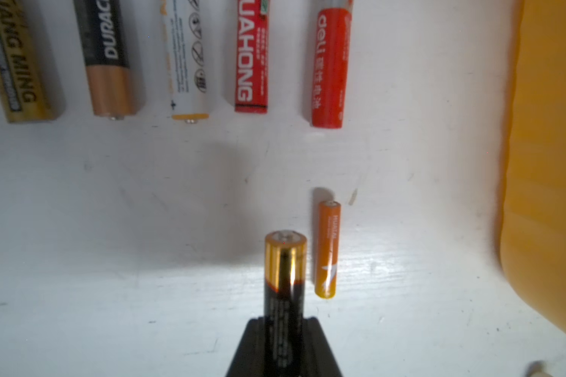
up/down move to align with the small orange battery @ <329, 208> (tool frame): 28 millimetres up
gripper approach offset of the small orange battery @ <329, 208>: 33 millimetres
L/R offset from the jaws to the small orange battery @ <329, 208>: 20 millimetres to the right
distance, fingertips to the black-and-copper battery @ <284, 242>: 37 millimetres
